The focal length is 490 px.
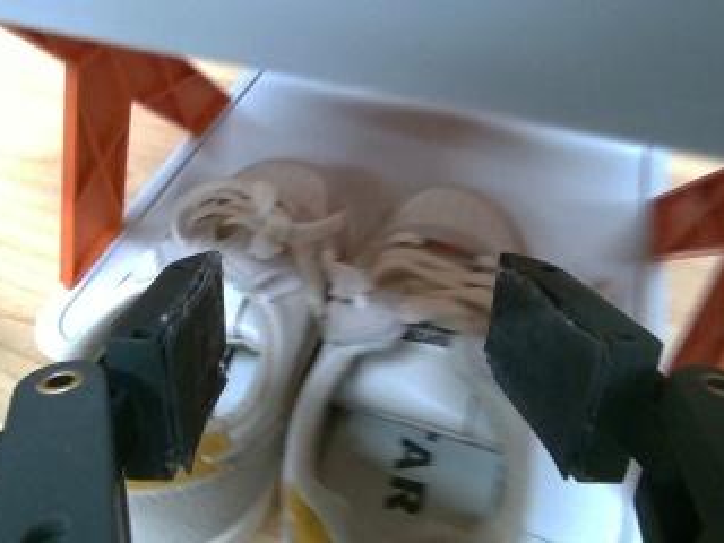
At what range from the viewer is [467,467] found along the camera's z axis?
169 millimetres

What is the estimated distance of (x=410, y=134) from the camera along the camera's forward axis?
273mm

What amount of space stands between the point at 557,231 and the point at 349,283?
11.6cm

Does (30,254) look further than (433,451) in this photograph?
Yes

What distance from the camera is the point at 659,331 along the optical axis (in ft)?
0.672

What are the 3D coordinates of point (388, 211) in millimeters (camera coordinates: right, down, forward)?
(12, -29, 240)

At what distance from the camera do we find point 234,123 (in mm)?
272

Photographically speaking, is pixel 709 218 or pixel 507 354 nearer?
pixel 507 354

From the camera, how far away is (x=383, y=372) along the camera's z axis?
0.172 meters

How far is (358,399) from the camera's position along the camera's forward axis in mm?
176

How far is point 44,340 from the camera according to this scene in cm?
18.8

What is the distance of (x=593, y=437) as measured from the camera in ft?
0.259

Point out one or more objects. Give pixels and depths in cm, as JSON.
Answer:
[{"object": "orange leg", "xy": [93, 145], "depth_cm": 19.1}]

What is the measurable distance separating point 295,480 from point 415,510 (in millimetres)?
42

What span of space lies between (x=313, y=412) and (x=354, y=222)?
100 millimetres

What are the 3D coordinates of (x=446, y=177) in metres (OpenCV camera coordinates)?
(0.043, -0.048, 0.255)

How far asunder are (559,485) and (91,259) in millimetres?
205

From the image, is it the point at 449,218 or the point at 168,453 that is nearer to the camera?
the point at 168,453
